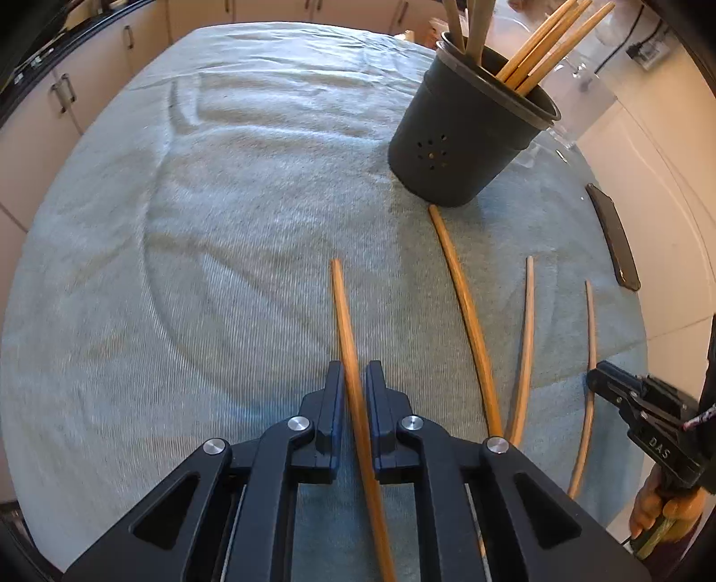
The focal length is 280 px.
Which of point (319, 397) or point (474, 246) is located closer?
point (319, 397)

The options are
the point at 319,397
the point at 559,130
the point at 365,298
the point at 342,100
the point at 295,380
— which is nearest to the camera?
the point at 319,397

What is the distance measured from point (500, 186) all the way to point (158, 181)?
0.890 ft

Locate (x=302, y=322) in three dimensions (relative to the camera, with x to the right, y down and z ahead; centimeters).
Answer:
(-2.6, 1.1, 13.3)

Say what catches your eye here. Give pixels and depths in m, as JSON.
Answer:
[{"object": "dark holder cup", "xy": [466, 130], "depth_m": 0.117}]

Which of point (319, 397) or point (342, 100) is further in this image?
point (342, 100)

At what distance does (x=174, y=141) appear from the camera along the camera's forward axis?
0.147 m

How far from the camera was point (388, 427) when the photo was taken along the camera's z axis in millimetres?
76

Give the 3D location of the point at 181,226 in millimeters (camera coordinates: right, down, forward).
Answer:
(-100, -41, 131)

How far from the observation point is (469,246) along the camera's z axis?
174mm

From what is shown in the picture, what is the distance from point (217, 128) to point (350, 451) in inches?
9.02

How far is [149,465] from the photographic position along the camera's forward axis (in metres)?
0.089

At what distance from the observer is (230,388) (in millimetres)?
115

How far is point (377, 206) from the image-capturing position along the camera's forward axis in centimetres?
16.5

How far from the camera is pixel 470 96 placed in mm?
97

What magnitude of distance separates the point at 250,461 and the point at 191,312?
87mm

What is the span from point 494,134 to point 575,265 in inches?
7.05

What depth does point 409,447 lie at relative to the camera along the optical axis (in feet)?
0.234
